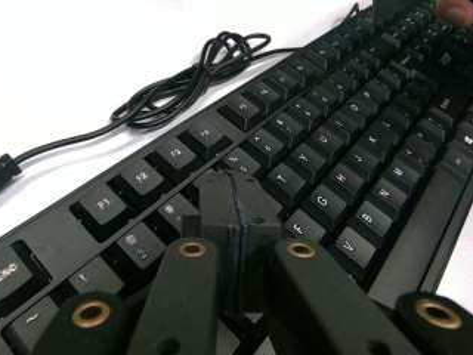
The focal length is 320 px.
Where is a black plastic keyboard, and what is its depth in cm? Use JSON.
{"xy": [362, 127], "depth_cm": 17.8}
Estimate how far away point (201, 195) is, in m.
0.093
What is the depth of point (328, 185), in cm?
14.6
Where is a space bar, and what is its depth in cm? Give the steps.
Location: (404, 271)
Edge pixels: (404, 229), (436, 247)
Size in pixels = √((436 - 404)² + (247 - 229)²) = 37 px
Actual size ≈ 1.5 cm
Depth = focal length · actual size / size in pixels = 320 · 1.5 / 37 = 13.0 cm
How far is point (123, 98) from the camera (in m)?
0.187
